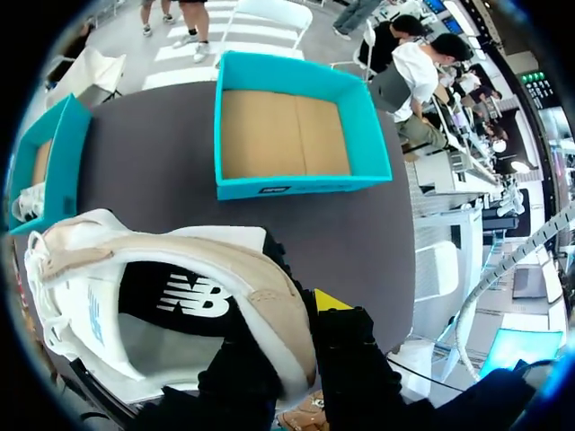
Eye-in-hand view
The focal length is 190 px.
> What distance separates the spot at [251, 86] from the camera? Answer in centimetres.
38.5
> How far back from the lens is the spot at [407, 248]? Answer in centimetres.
63.2
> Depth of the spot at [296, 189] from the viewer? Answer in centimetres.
38.1
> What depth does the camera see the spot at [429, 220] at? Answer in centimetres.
144.7
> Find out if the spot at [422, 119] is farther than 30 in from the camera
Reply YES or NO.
YES
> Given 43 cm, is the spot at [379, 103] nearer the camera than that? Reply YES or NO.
NO
